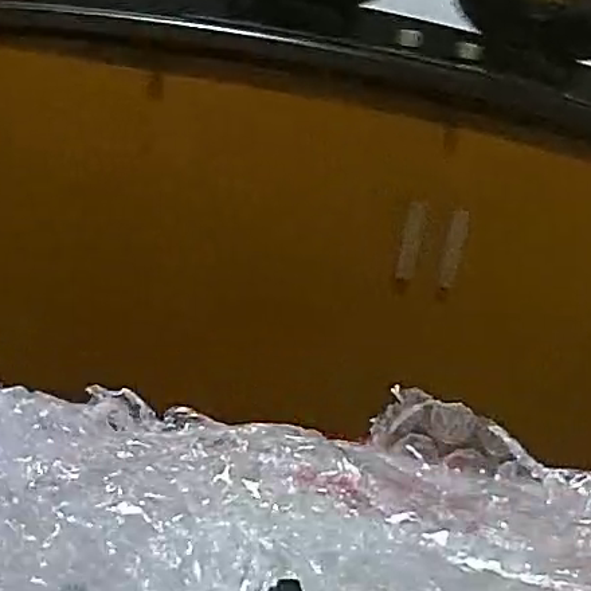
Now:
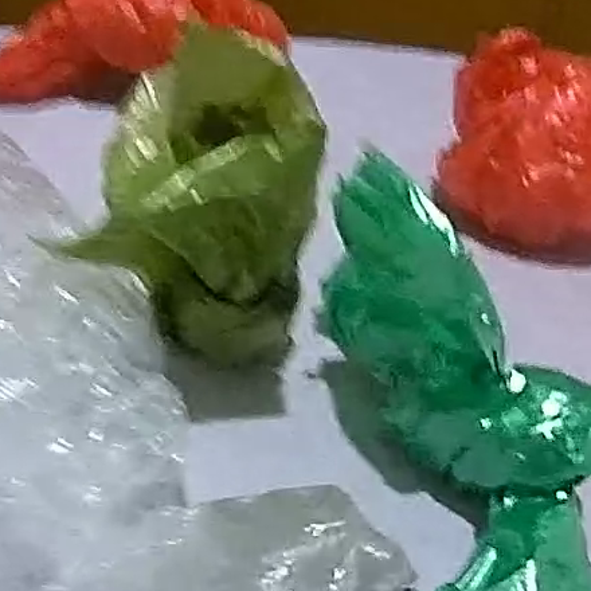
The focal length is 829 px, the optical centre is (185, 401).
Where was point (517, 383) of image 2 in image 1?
out of view
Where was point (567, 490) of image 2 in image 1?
out of view
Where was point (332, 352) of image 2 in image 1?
out of view
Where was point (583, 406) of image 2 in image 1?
out of view
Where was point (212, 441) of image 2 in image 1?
out of view
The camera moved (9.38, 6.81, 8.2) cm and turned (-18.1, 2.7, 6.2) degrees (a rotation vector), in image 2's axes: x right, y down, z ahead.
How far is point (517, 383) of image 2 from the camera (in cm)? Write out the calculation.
In image 1: out of view, so can't triangulate
Depth ≈ 16.4 cm
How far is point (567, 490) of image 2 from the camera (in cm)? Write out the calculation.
In image 1: out of view, so can't triangulate
Depth ≈ 16.1 cm
